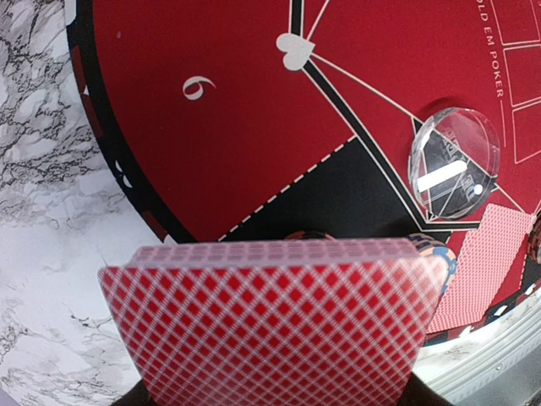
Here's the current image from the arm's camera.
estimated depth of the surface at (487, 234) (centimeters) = 15.5
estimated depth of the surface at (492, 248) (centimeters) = 16.0
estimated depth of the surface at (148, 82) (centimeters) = 10.4
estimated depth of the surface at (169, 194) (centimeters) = 12.4
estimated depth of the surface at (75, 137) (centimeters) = 11.0
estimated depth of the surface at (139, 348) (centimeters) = 5.0
